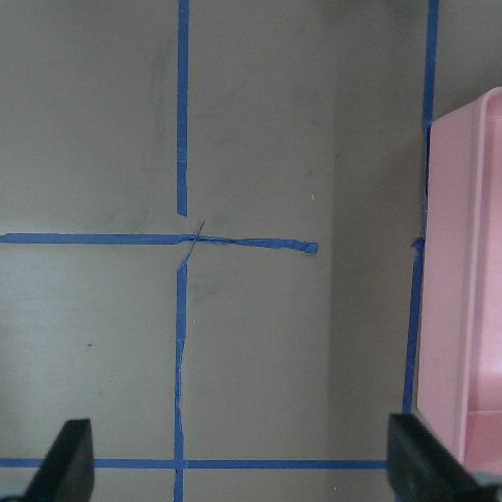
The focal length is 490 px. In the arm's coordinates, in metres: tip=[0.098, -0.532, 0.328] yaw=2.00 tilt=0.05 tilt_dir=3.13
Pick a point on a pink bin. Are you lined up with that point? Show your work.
Pink bin: at (497, 426)
Where the gripper would land: (209, 290)
Error right in the picture ≈ 0.283 m
Error up in the picture ≈ -0.141 m
Picture right, in the arm's axes = (cos(yaw), sin(yaw)) = (cos(2.00), sin(2.00)) = (-0.416, 0.909)
Picture up, in the arm's axes = (-sin(yaw), cos(yaw)) = (-0.909, -0.416)
Move = error right × picture right + error up × picture up = 0.283 × (-0.416, 0.909) + (-0.141) × (-0.909, -0.416) = (0.010, 0.316) m
Target = tip + move = (0.098, -0.532) + (0.010, 0.316) = (0.108, -0.216) m
Distance to move = √(0.010² + 0.316²) = 0.316 m
Lined up (within 0.02 m)? 0.316 ≥ 0.02, so no
